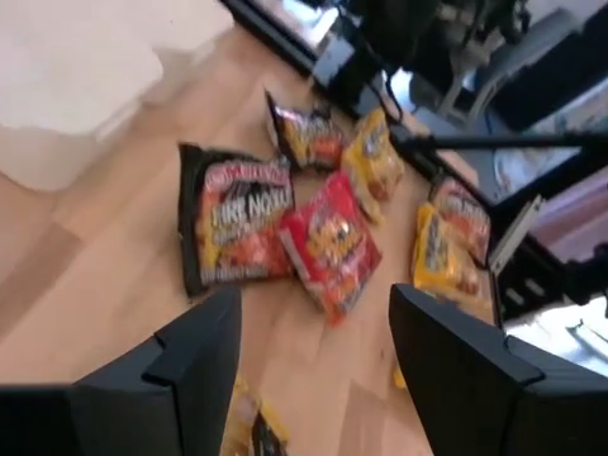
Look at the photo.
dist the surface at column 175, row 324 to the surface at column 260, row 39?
Roughly 68.5 cm
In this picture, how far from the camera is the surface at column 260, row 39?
Roughly 67.7 cm
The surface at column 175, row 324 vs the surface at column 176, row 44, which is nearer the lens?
The surface at column 175, row 324
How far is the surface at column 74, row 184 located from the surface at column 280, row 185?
Roughly 18.7 cm
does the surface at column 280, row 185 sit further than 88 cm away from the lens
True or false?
False
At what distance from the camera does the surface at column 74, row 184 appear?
Roughly 33.2 cm
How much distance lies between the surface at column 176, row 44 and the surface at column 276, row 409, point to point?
Roughly 33.9 cm
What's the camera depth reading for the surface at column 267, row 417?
Roughly 30.6 cm
